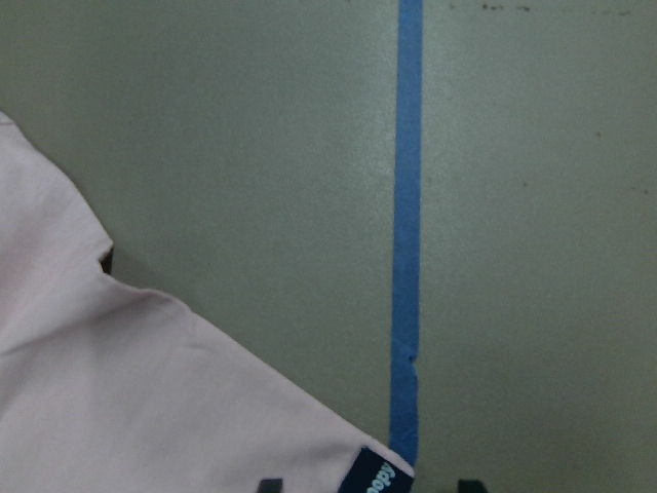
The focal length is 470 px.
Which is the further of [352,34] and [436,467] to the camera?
[352,34]

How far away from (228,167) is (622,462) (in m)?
0.177

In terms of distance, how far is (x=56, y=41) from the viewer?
19.8cm

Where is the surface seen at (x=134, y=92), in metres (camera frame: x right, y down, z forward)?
(-0.079, -0.062, 0.192)

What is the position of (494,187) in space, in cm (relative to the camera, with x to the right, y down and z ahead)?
(6.4, -2.2, 18.5)

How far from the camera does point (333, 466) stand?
16.1cm

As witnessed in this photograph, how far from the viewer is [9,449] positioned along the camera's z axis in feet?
0.506

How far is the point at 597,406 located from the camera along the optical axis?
16.7 cm

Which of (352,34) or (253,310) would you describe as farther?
(352,34)

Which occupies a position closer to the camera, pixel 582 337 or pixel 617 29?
pixel 582 337

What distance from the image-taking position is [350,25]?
201 mm

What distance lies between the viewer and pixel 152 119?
190mm

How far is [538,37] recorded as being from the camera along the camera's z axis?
0.657 feet

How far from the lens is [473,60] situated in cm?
19.7

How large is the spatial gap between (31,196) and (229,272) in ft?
0.264

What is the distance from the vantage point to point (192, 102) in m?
0.192

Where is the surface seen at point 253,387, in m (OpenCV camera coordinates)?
(-0.027, 0.050, 0.167)

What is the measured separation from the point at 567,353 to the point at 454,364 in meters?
0.041

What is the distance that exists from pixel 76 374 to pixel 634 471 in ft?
0.647

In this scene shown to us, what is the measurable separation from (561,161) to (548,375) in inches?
3.25

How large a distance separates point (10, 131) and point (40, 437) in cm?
11.5
